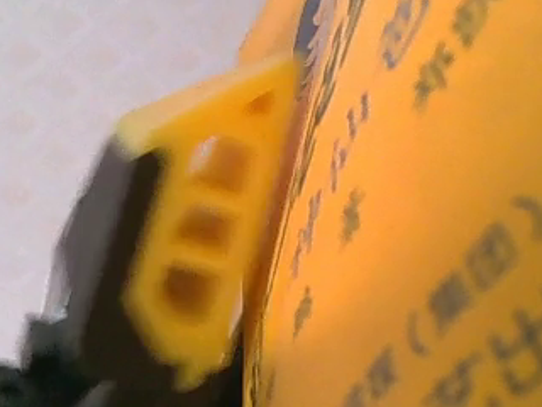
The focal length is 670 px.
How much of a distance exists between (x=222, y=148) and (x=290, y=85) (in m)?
0.018

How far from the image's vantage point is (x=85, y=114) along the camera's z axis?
0.629 meters

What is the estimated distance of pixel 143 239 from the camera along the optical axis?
10.8 cm

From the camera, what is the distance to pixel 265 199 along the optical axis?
11.6 cm

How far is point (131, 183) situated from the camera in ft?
0.358

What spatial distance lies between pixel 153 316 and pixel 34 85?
57.3cm

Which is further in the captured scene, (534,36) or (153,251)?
(153,251)

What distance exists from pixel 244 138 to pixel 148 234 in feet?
0.082

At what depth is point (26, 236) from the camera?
0.607 meters

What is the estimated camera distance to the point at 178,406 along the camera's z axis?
10.8cm

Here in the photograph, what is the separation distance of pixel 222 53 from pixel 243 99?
1.772 ft

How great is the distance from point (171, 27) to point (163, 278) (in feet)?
1.879

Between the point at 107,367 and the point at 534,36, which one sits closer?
the point at 534,36

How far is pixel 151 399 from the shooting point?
10.6cm

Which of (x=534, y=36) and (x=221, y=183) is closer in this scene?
(x=534, y=36)

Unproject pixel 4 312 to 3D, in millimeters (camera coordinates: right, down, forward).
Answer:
(-235, 97, 593)

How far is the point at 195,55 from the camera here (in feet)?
2.111

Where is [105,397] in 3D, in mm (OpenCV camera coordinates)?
(-26, 31, 106)

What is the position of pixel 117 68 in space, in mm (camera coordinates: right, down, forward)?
(-140, -123, 638)

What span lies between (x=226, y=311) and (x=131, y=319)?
0.015m

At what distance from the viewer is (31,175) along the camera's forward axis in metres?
0.617
